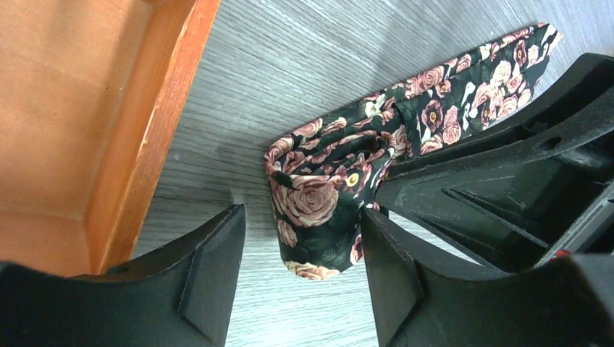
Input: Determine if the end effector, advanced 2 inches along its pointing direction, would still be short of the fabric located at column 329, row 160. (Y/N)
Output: N
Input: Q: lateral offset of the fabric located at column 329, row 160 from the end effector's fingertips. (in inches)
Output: 0.6 inches to the right, approximately.
